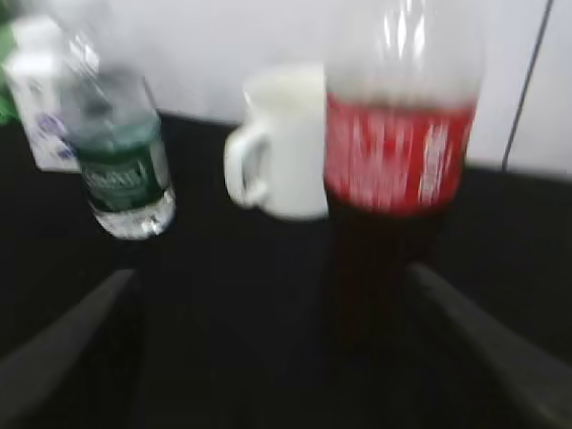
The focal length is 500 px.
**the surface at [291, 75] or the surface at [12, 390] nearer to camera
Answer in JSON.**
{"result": "surface at [12, 390]"}

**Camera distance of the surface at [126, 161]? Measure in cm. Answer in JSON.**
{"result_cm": 32.3}

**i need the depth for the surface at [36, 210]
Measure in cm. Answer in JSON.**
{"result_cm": 38.7}

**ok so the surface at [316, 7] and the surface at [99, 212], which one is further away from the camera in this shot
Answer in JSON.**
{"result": "surface at [316, 7]"}

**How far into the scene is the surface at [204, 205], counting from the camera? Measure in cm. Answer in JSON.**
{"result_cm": 38.0}

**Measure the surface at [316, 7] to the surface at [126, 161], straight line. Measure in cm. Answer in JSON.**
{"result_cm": 20.4}

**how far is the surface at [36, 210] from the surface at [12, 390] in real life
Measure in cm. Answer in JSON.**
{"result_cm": 35.4}

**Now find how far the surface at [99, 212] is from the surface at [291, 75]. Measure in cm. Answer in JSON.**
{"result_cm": 18.1}

